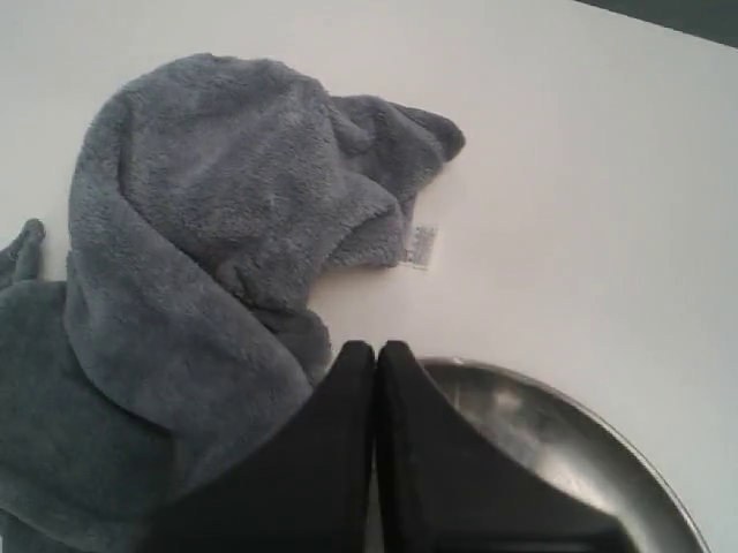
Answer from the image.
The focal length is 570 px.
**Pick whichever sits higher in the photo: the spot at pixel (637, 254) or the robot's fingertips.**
the spot at pixel (637, 254)

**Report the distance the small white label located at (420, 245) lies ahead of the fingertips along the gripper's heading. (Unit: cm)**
22.7 cm

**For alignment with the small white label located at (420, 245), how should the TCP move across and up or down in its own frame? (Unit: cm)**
3.3 cm to the right and 4.4 cm down

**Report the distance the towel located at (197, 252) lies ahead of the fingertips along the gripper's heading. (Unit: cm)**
17.2 cm

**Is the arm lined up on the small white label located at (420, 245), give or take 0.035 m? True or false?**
false

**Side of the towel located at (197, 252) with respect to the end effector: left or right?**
left

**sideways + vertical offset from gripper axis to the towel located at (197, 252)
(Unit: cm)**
8.6 cm to the left and 2.7 cm down

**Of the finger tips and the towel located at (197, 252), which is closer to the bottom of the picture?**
the finger tips

